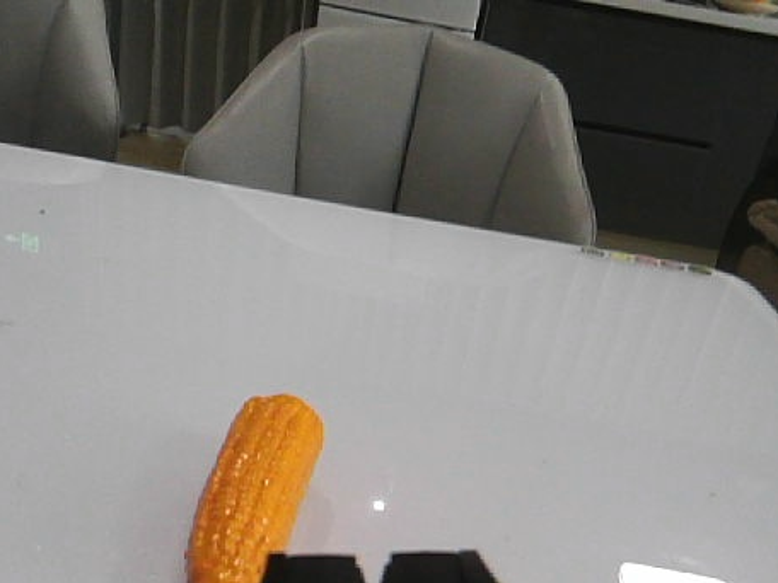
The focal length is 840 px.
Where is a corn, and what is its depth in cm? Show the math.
Pixel: (260, 476)
Edges: (205, 486), (293, 518)
Size in pixels = √((293 − 205)² + (518 − 486)²) = 94 px
Actual size ≈ 4.1 cm
Depth = focal length × actual size / size in pixels = 840 × 4.1 / 94 = 36.6 cm
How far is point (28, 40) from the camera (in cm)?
110.4
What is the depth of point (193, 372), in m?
0.524
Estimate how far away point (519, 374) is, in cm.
59.6
